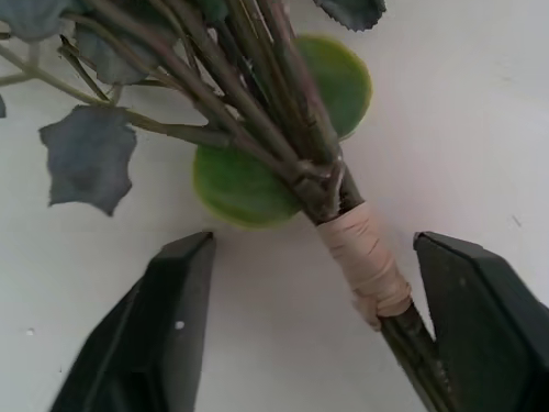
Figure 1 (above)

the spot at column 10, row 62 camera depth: 10.4 cm
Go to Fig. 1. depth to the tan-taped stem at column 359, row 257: 9.4 cm
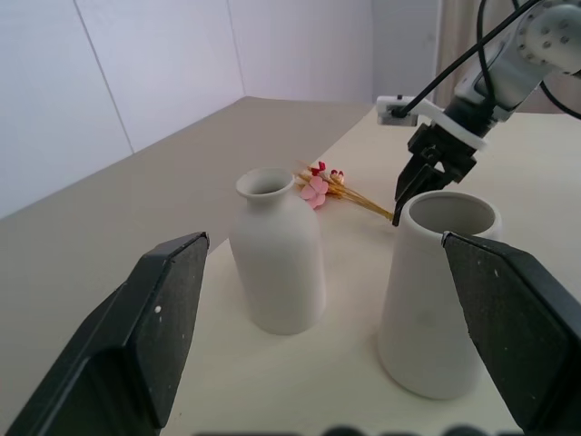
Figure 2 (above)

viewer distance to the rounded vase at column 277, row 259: 27.3 cm
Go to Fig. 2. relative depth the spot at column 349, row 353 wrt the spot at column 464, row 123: -4.9 cm
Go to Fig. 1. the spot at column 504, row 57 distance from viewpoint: 11.3 cm
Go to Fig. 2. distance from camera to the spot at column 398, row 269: 22.6 cm
